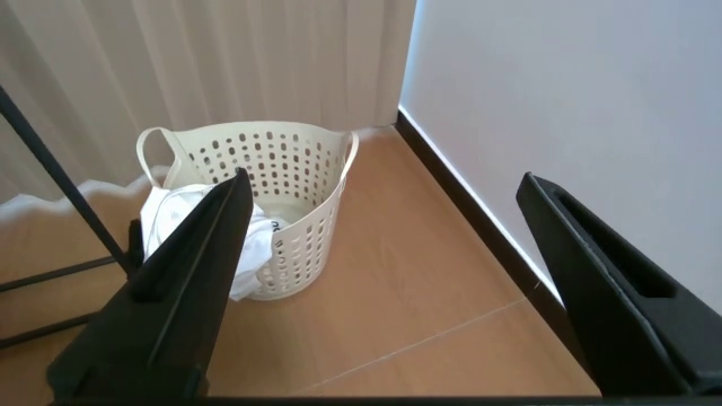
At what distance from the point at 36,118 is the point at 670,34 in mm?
1418

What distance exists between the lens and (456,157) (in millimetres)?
1164

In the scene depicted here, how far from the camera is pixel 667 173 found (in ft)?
2.018

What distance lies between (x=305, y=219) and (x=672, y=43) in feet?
2.184

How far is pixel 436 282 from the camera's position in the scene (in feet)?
3.334

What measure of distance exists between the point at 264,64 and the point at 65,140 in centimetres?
60.9

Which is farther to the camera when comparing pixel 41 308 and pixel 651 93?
pixel 41 308

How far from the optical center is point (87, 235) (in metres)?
1.066

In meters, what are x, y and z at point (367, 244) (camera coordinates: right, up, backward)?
(0.020, -0.117, -1.094)

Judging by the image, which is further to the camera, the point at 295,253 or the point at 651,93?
the point at 295,253

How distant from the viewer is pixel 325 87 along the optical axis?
123.9 centimetres

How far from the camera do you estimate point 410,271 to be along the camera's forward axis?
1036 millimetres

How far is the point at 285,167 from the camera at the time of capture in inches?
41.03

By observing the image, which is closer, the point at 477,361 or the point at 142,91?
the point at 477,361

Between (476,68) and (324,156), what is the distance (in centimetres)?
46.6

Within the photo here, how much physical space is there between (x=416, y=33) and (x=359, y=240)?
69.2 centimetres

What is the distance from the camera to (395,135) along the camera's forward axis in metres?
1.462

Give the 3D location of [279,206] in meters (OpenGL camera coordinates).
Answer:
(-0.246, -0.007, -1.117)

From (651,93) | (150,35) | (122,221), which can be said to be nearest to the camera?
(651,93)

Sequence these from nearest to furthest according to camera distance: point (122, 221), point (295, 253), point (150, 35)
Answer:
point (295, 253)
point (150, 35)
point (122, 221)

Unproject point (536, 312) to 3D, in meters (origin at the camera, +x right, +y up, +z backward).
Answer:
(0.461, -0.285, -0.966)

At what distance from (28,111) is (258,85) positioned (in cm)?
60.4

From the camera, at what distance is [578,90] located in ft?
2.383
